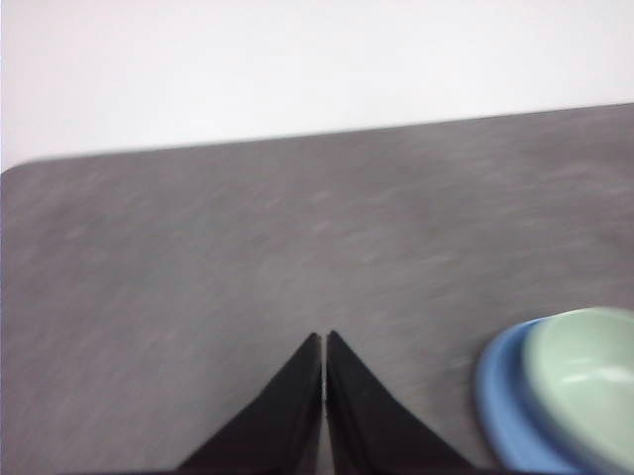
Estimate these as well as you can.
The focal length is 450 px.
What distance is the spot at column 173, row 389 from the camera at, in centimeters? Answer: About 36.7 cm
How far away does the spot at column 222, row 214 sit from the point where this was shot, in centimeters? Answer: About 57.2 cm
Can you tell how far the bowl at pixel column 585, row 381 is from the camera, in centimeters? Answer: About 36.2 cm
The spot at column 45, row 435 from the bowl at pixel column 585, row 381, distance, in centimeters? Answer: About 41.9 cm
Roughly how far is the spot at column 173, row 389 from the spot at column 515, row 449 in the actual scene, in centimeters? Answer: About 26.2 cm
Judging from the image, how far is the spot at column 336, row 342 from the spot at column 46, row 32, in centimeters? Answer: About 67.3 cm
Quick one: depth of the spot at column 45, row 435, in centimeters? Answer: About 33.5 cm
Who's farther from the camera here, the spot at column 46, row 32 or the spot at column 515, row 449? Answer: The spot at column 46, row 32
